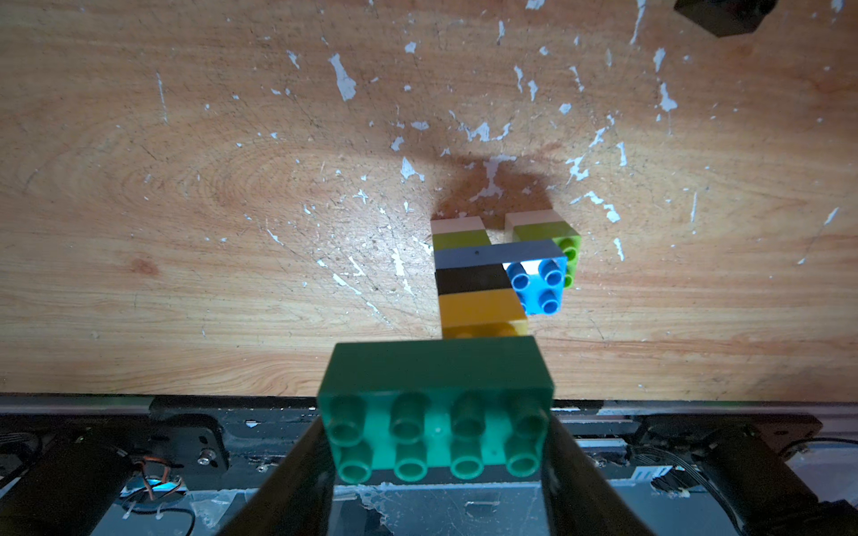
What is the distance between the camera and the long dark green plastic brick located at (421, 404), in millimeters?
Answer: 79
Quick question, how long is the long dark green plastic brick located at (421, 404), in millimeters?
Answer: 60
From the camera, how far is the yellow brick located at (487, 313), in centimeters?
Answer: 11.3
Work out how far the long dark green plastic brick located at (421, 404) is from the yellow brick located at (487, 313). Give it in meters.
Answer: 0.044
